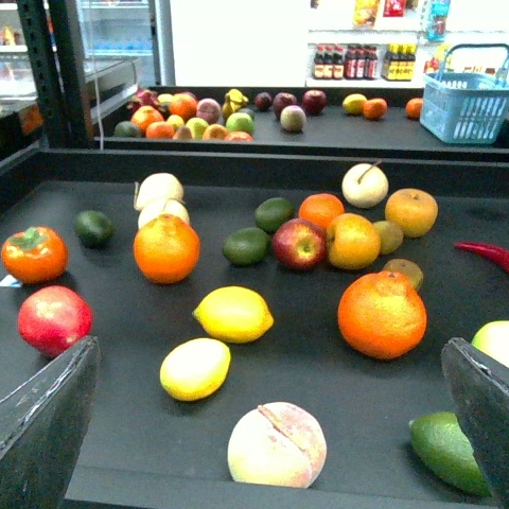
**Question:** Looking down the gripper's axis, how far ahead of the tips is the lemon?
a. 317 centimeters
b. 149 centimeters
c. 33 centimeters
d. 70 centimeters
**Answer:** c.

